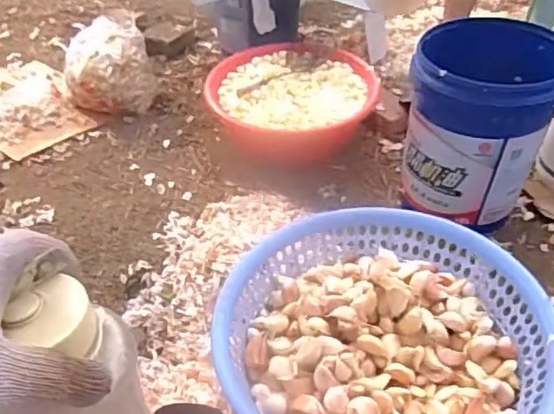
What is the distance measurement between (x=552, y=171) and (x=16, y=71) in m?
1.572

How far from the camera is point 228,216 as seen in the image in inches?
53.50

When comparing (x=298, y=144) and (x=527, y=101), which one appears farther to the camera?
(x=298, y=144)

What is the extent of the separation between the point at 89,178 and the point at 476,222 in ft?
3.176

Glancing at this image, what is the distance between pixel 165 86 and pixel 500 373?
1489mm

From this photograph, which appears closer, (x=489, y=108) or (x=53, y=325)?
(x=53, y=325)

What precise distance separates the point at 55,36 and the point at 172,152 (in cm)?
83.0

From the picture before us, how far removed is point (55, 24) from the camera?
217.8 cm

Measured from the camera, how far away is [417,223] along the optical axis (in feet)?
2.283

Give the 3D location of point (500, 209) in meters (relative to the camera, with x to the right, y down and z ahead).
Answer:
(0.498, 0.016, 1.294)

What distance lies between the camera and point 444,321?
0.611 metres

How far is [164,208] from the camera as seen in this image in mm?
1393

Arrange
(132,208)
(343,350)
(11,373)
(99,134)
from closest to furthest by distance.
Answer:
(11,373) → (343,350) → (132,208) → (99,134)

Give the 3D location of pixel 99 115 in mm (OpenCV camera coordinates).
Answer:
(-512, -247, 1665)

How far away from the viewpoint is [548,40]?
1.274 m

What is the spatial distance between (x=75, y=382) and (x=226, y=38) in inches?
73.66

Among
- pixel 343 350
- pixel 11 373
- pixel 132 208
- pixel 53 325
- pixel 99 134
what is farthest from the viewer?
pixel 99 134

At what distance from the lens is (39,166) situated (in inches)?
59.47

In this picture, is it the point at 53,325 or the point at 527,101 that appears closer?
the point at 53,325

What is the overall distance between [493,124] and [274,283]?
0.656m

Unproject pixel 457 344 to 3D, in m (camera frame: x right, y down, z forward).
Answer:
(0.196, 0.152, 0.603)

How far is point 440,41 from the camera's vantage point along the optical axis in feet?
4.124

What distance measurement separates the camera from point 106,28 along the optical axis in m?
1.702
